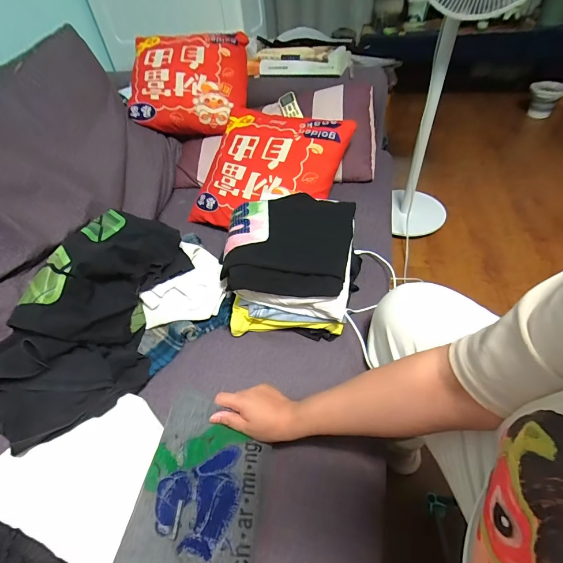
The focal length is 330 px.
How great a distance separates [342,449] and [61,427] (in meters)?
0.444

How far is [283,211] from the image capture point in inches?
26.02

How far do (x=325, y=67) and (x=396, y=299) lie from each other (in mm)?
793

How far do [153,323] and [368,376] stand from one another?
1.486ft

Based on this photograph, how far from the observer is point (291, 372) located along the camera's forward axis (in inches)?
23.74

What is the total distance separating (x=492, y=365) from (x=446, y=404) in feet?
0.261

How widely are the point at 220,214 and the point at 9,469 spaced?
0.624 m

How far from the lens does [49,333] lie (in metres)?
0.544

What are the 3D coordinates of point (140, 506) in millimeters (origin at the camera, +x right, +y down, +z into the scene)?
(-184, 295, 431)

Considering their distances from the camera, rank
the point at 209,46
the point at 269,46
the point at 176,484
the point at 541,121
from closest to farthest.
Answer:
the point at 176,484 → the point at 209,46 → the point at 269,46 → the point at 541,121

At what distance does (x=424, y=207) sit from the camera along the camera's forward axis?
4.757 ft

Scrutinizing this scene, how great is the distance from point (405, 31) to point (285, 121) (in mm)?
1678

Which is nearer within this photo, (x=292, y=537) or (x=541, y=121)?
(x=292, y=537)

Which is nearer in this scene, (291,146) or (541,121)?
(291,146)

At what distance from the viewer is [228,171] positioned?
84.4cm

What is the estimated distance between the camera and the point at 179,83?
898 millimetres

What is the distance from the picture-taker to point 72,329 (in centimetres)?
56.3

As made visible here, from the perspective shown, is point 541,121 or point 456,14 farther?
point 541,121

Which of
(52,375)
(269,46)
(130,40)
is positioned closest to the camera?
(52,375)

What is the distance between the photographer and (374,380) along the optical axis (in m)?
0.428

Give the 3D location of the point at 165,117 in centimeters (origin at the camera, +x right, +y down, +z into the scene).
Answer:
(-32.7, -46.3, 93.2)

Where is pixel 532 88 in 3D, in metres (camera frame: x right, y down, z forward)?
(1.387, -1.068, 1.824)

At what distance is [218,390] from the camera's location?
595 millimetres
